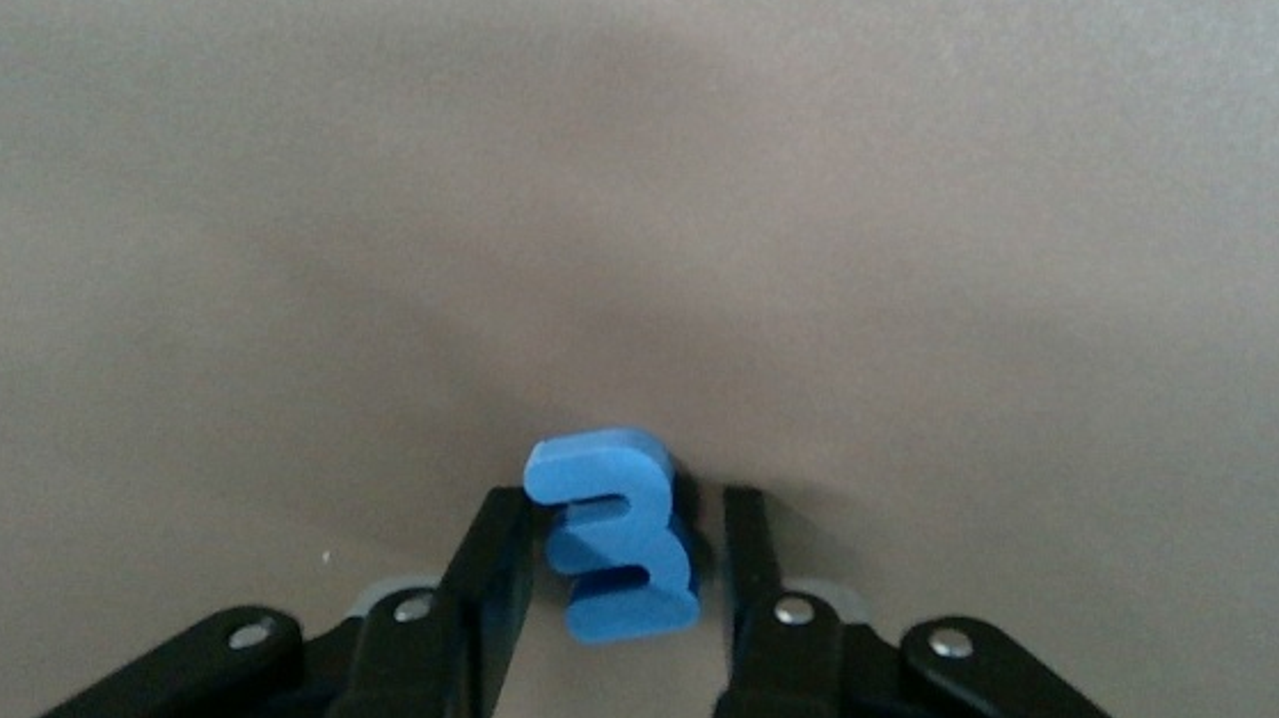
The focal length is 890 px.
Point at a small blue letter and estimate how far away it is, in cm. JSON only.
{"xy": [616, 565], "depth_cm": 15.5}
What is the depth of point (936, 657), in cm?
10.6
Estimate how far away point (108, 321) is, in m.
0.15
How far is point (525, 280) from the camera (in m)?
0.15
